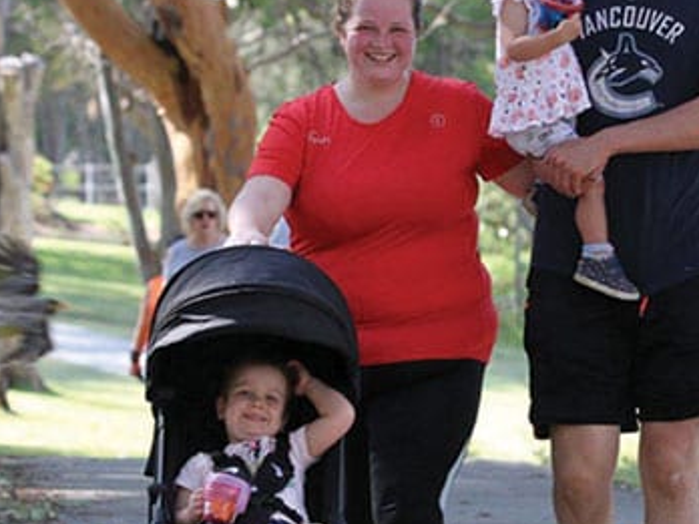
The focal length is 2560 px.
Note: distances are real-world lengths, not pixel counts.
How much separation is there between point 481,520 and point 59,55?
39.0m

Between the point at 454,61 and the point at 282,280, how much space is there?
4250 centimetres

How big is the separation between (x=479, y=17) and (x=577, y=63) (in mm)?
31065

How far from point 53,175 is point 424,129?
212ft

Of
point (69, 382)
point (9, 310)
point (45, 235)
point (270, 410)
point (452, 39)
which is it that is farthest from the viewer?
point (45, 235)

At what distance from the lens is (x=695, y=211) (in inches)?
263

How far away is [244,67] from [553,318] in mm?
13646

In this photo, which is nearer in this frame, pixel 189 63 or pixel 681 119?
pixel 681 119

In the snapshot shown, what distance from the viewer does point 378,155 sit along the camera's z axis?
657 cm

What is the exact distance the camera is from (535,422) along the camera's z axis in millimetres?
6734

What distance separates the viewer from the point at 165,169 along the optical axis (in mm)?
33075

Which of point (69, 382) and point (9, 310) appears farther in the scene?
point (69, 382)

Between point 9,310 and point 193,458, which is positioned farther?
point 9,310

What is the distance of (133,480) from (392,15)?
36.5ft

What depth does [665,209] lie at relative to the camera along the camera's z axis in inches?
261

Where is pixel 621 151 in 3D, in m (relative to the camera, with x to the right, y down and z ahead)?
(0.70, -0.28, 6.55)

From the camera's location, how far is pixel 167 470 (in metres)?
6.62

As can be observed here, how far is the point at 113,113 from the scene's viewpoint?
32706 mm

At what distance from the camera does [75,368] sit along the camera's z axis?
37.4m

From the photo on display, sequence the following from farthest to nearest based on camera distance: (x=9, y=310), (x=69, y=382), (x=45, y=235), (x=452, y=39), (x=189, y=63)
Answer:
(x=45, y=235) > (x=452, y=39) > (x=69, y=382) > (x=189, y=63) > (x=9, y=310)

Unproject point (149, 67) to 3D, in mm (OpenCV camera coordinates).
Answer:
(-1533, -1497, 19802)

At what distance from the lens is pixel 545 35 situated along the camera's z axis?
646 cm

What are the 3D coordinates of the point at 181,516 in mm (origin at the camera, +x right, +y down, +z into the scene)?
(-420, 639, 6441)
